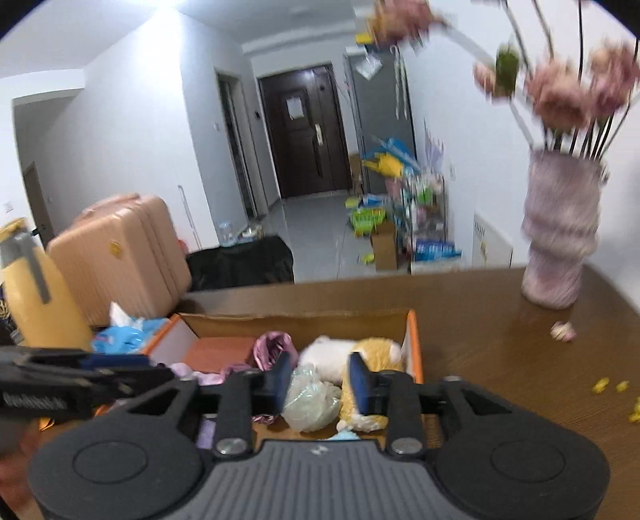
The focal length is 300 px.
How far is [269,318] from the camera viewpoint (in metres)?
0.372

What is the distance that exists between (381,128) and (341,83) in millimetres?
1919

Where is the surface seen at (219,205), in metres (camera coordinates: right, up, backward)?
(-1.036, 0.835, -2.816)

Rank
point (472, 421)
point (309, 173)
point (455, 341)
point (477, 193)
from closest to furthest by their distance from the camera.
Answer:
1. point (472, 421)
2. point (455, 341)
3. point (477, 193)
4. point (309, 173)

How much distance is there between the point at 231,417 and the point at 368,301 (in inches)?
17.04

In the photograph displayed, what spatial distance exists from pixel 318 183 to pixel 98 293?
4351 millimetres

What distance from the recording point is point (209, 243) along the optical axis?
2762 mm

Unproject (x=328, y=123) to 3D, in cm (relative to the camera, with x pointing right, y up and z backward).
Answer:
(9.4, 247.7, -398.9)

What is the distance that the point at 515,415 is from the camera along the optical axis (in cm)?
6.0

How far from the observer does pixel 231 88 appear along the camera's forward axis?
3171 mm

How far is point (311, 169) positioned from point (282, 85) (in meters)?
1.458

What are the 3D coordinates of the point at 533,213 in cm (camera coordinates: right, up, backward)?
(31.3, 11.1, -34.9)

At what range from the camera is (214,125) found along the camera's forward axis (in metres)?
2.659

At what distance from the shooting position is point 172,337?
14.97 inches

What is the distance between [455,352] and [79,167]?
390.4 cm

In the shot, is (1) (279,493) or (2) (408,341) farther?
(2) (408,341)

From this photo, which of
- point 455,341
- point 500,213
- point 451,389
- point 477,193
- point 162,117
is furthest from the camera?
point 162,117

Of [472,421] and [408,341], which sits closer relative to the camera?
[472,421]

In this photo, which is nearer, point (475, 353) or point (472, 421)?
point (472, 421)

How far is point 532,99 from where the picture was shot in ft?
0.587

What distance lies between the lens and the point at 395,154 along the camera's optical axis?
7.361 ft

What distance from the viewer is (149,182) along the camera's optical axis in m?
2.451

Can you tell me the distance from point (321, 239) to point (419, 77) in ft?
5.809
